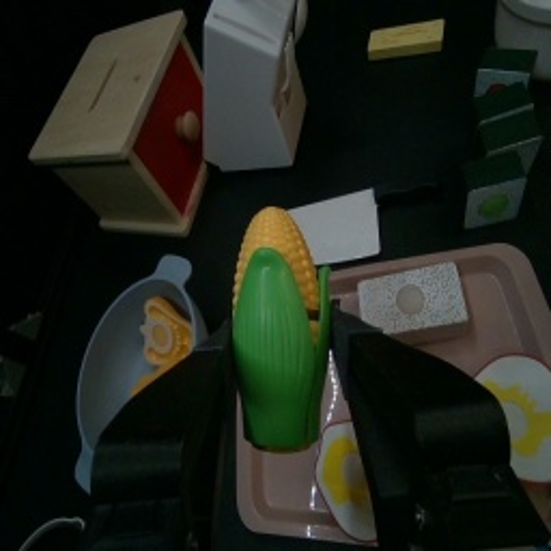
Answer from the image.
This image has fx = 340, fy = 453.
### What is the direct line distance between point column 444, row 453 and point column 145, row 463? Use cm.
6.3 cm

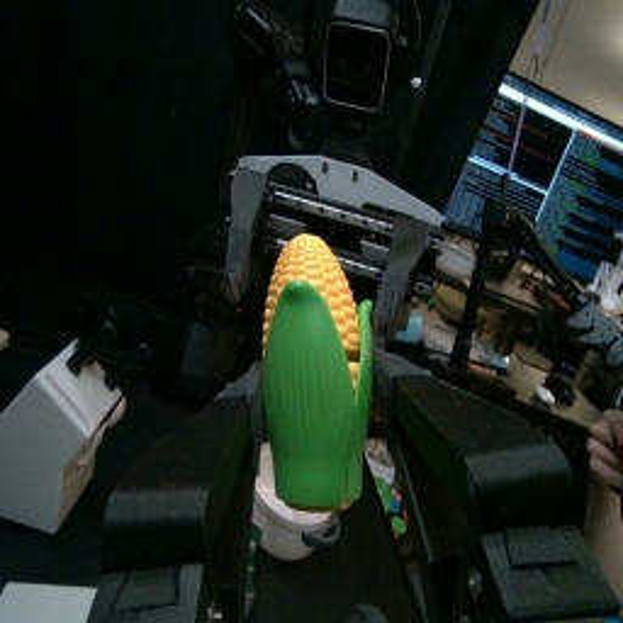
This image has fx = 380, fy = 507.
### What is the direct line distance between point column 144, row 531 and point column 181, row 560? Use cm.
0.8 cm

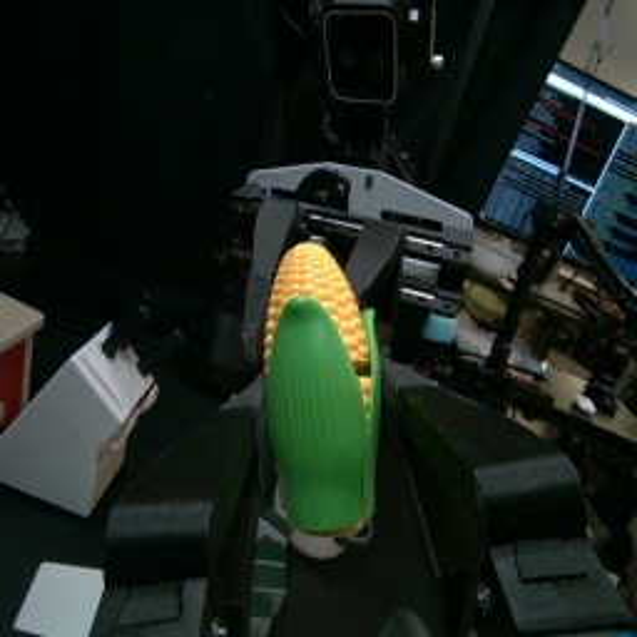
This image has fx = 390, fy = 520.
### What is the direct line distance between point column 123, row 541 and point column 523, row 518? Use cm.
7.3 cm

